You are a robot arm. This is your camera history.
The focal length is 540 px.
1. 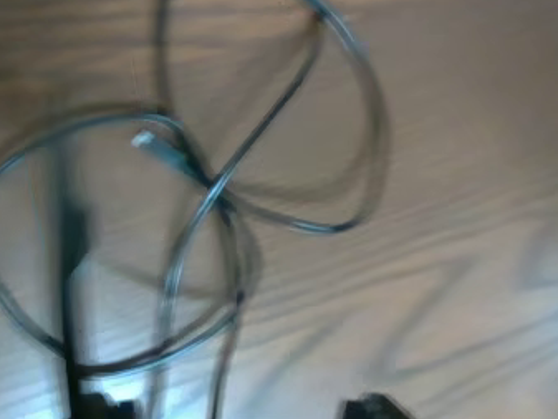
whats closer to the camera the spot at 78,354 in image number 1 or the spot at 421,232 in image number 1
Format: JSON {"result": "spot at 78,354 in image number 1"}
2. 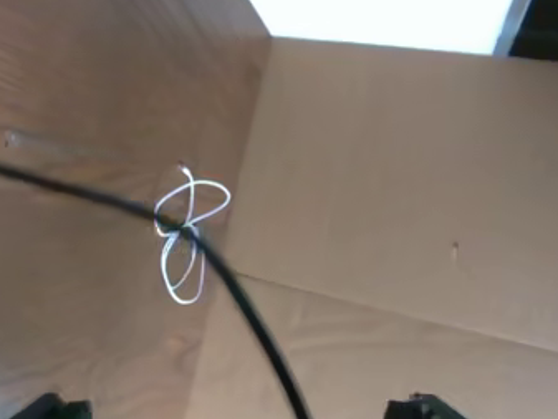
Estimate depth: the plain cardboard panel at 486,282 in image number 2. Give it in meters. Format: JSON {"result_m": 0.821}
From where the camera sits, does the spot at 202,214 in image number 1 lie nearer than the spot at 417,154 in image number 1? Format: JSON {"result": true}
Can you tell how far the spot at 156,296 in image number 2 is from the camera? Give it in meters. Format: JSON {"result_m": 0.702}
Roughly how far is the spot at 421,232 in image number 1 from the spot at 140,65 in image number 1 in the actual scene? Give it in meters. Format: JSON {"result_m": 0.212}
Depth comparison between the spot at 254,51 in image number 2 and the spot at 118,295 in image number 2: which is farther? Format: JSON {"result": "spot at 254,51 in image number 2"}
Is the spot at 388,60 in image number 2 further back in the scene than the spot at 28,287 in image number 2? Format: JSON {"result": true}
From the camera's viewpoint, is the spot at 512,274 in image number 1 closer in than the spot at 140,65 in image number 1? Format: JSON {"result": false}
